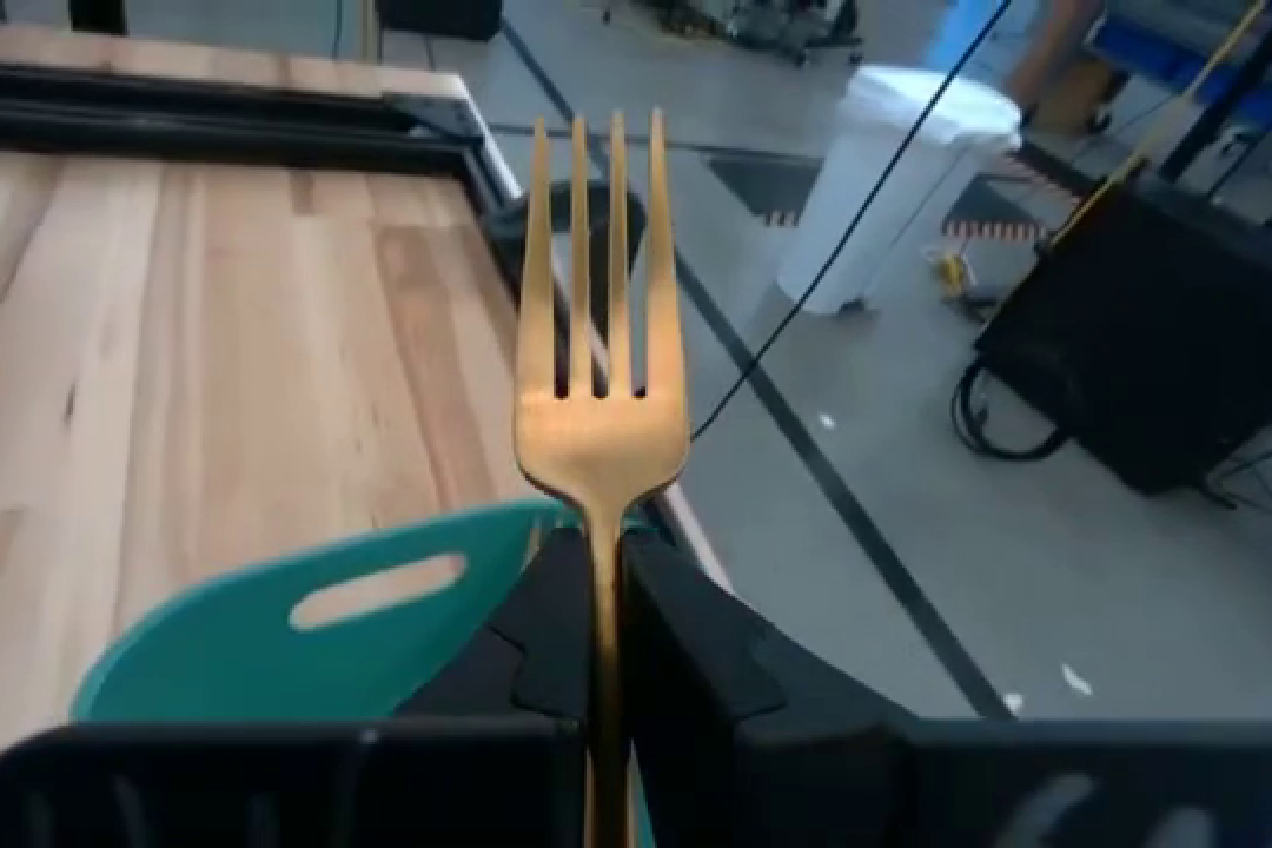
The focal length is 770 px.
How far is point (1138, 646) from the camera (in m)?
1.45
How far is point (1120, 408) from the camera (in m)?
1.77
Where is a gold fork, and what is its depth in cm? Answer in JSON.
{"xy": [599, 446], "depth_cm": 12.5}
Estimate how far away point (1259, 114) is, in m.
2.67
